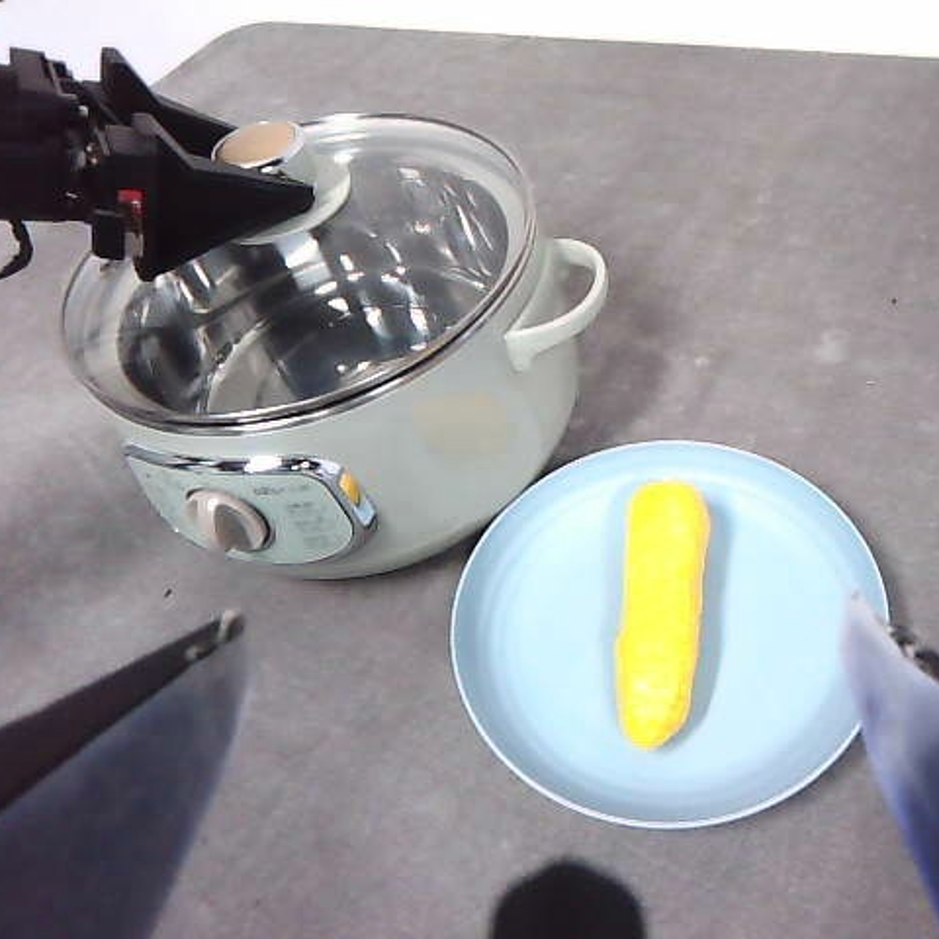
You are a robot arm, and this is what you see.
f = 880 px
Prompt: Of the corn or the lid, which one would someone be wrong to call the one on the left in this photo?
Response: the corn

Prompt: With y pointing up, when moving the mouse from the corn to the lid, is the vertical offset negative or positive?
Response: positive

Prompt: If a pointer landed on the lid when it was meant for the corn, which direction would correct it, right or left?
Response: right

